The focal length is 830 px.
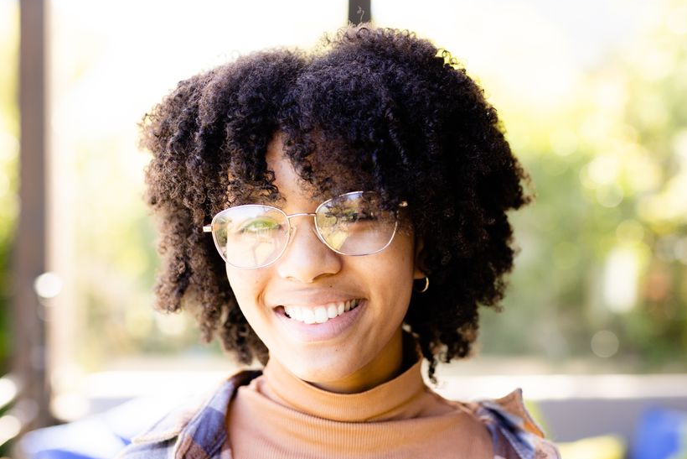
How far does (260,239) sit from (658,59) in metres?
3.79

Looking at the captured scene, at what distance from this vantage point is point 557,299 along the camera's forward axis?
14.8 ft

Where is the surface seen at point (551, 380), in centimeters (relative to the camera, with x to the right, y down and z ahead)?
(113, 82, 451)

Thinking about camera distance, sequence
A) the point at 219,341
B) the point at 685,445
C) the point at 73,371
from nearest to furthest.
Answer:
the point at 219,341 < the point at 685,445 < the point at 73,371

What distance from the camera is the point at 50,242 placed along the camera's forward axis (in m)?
3.77

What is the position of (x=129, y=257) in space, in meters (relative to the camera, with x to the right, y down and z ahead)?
(-1.08, 0.14, 4.25)

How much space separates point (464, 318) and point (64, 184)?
315cm

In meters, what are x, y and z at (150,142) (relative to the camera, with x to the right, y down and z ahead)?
(-0.28, -0.13, 1.22)

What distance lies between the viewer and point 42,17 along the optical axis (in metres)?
3.65

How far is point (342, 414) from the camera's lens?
111 cm

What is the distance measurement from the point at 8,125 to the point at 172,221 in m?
4.52

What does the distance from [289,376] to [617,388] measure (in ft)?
11.6

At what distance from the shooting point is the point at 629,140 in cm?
435

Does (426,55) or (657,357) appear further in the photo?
(657,357)

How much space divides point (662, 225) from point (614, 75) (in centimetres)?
85

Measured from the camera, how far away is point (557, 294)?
14.8 feet

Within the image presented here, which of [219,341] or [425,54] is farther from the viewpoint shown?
[219,341]

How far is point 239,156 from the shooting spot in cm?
107

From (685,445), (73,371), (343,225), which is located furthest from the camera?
(73,371)

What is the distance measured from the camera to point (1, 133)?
519 centimetres

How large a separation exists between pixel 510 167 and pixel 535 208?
3218mm

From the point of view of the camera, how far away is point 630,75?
432cm

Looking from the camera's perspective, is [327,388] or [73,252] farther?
[73,252]
